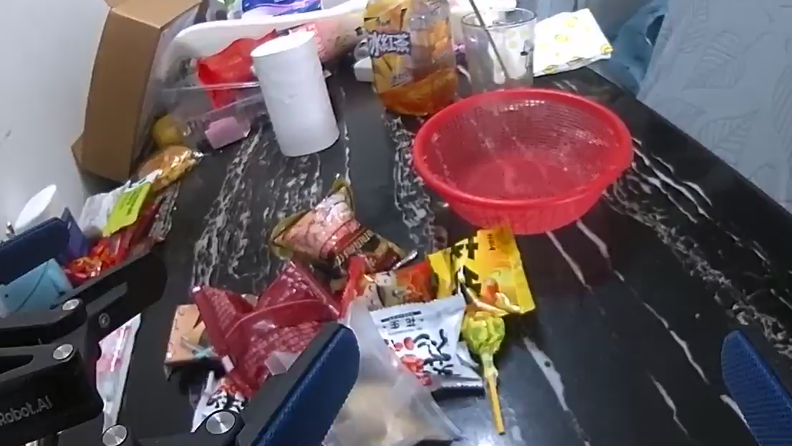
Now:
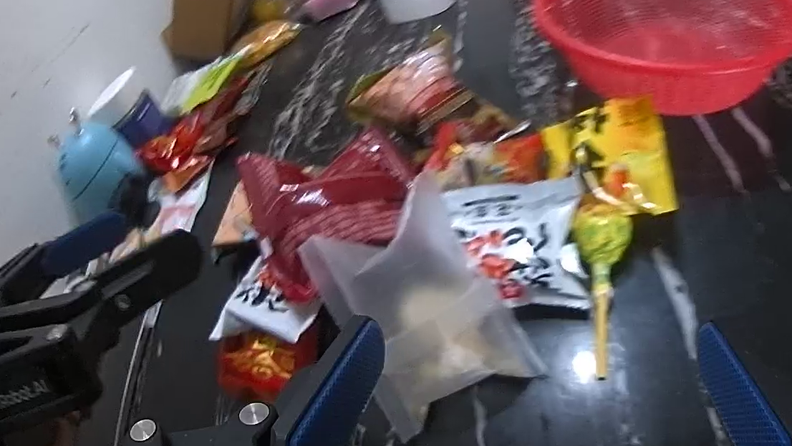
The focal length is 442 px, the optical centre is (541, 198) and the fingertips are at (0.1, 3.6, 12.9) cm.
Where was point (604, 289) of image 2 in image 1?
[491, 371]
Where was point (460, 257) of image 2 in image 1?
[388, 358]
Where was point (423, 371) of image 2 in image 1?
[372, 444]
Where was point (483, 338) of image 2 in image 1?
[413, 415]
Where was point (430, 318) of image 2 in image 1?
[373, 404]
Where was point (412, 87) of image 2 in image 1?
[326, 229]
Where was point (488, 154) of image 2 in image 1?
[393, 281]
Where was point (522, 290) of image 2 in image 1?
[433, 378]
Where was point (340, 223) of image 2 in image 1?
[290, 340]
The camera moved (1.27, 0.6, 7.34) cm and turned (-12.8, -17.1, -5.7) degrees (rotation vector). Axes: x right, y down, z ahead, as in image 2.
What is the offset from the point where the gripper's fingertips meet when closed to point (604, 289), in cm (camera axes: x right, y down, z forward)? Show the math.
In image 1: (491, 371)
Lens distortion: too large to triangulate
Depth ≈ 18.7 cm
Right of the camera = (x − centre x) × depth / focal length = (604 − 541) × 18.7 / 442 = 2.7 cm
Down from the camera = (y − centre y) × depth / focal length = (289 − 198) × 18.7 / 442 = 3.9 cm
From the fingertips = (right, down, depth) − fingertips = (2.7, 3.9, 18.7) − (0.1, 3.6, 12.9) = (2.6, 0.3, 5.8) cm
Between the fingers? no
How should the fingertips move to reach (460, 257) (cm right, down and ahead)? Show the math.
In image 1: (388, 358)
Lens distortion: too large to triangulate
Depth ≈ 16.7 cm
Right of the camera = (x − centre x) × depth / focal length = (460 − 541) × 16.7 / 442 = -3.1 cm
Down from the camera = (y − centre y) × depth / focal length = (257 − 198) × 16.7 / 442 = 2.2 cm
From the fingertips = (right, down, depth) − fingertips = (-3.1, 2.2, 16.7) − (0.1, 3.6, 12.9) = (-3.2, -1.4, 3.8) cm
Between the fingers? no
